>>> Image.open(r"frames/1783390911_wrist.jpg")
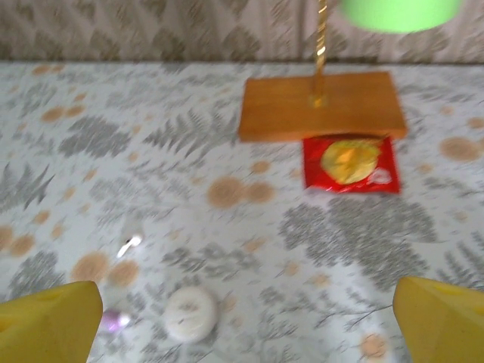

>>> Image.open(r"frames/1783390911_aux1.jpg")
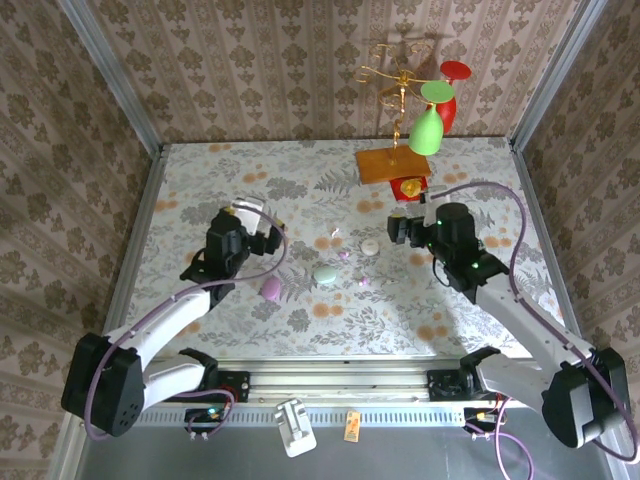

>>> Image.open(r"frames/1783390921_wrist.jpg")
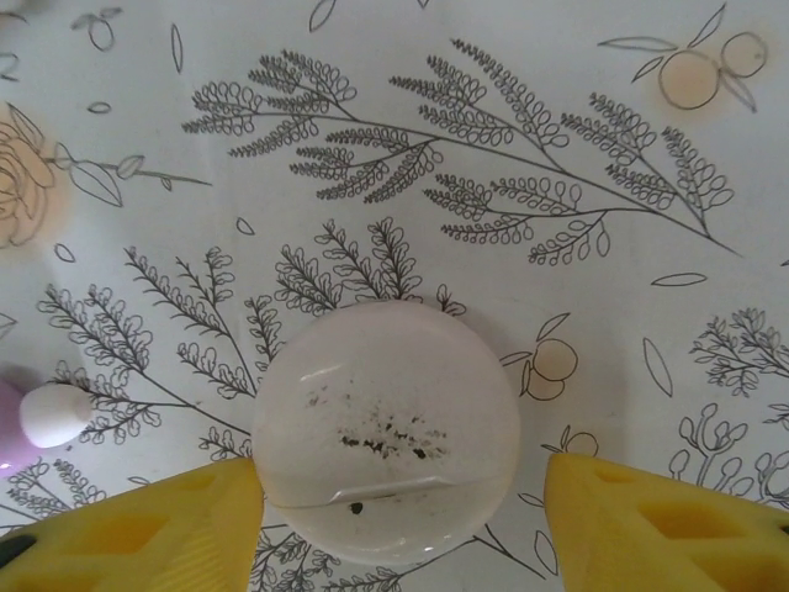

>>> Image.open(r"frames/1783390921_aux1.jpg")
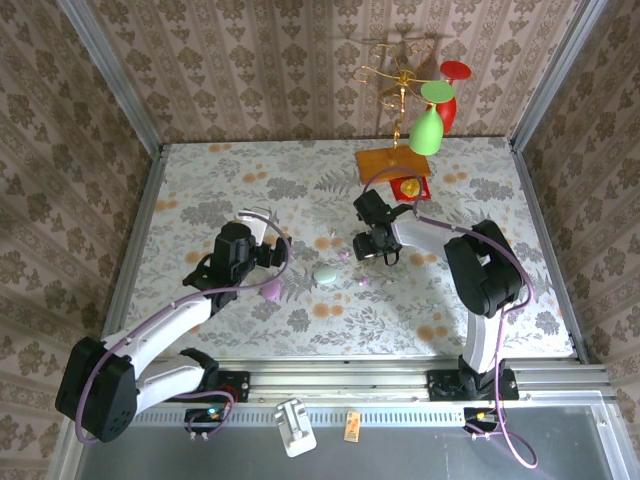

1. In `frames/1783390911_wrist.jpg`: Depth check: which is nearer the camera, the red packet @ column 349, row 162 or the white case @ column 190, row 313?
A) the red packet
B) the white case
B
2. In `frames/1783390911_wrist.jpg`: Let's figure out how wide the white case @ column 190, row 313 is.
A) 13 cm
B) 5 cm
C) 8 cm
B
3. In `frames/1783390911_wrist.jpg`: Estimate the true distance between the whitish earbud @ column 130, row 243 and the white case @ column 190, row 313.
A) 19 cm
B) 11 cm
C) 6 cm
B
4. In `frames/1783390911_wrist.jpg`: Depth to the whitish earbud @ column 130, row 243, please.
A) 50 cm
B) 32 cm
B
